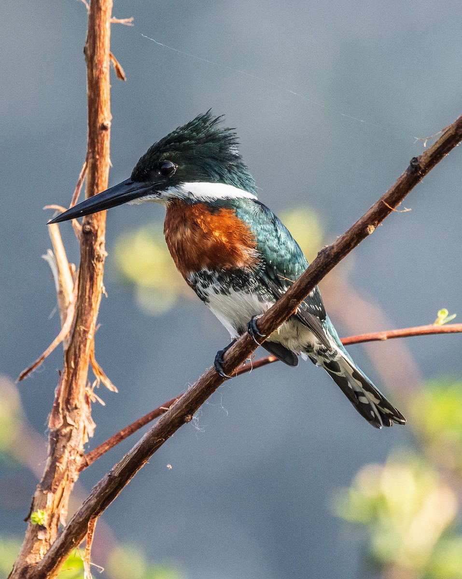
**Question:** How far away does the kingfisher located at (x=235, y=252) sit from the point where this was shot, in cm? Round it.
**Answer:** The depth is 54cm.

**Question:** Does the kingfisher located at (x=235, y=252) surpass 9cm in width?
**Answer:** no

